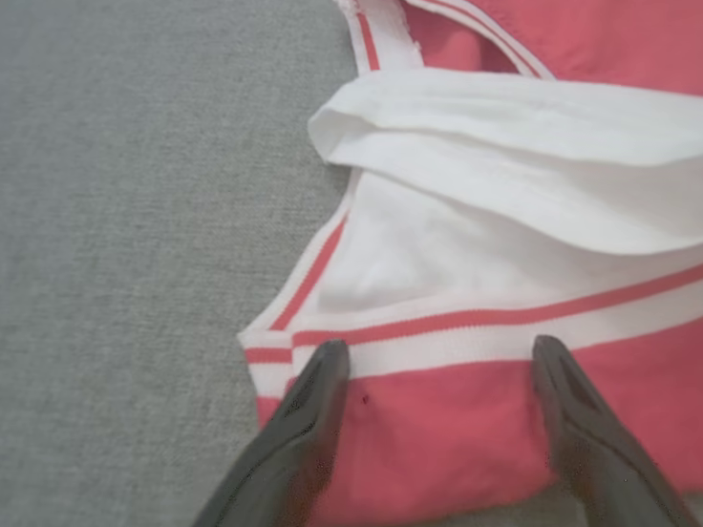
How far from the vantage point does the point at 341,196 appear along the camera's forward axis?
0.140 metres

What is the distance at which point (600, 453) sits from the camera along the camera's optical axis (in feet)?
0.219

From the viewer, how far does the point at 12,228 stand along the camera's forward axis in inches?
6.01

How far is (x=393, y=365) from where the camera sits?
10.4 centimetres

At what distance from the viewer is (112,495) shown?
0.105 metres

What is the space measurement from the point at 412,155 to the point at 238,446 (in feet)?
0.271

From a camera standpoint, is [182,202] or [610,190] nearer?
[610,190]

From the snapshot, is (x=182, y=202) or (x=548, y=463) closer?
(x=548, y=463)

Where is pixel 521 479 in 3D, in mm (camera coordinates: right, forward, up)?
(34, 86, -44)

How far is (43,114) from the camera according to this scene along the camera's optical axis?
0.184 meters

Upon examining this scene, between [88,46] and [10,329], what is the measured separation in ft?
0.413

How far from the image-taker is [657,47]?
0.152 metres

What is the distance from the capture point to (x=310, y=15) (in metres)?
0.198

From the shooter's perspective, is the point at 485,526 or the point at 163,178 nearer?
the point at 485,526

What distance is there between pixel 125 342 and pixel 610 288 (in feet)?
0.390

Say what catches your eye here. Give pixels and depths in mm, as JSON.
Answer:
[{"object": "striped armhole", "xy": [437, 329], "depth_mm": 106}]

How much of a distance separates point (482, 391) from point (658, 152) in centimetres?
6.8

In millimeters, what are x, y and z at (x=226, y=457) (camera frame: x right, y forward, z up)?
(-27, 105, -43)
